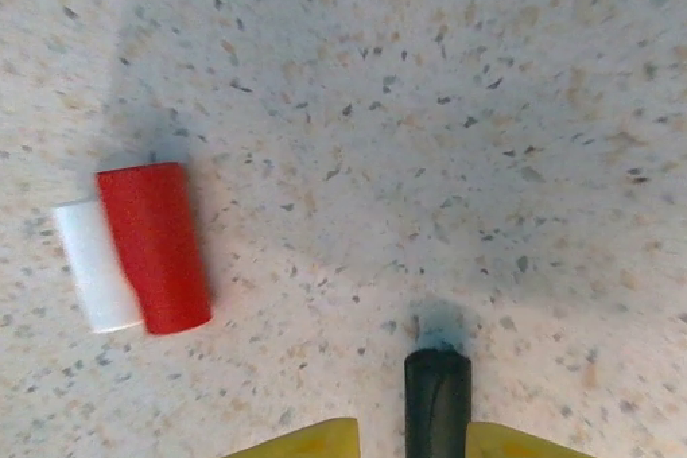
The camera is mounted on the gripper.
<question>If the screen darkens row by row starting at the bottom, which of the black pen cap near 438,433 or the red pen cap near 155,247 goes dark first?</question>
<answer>the black pen cap</answer>
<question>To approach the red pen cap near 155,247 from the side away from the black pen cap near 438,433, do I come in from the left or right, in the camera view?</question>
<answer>left</answer>
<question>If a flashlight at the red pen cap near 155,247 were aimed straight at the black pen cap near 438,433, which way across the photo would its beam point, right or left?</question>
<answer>right</answer>
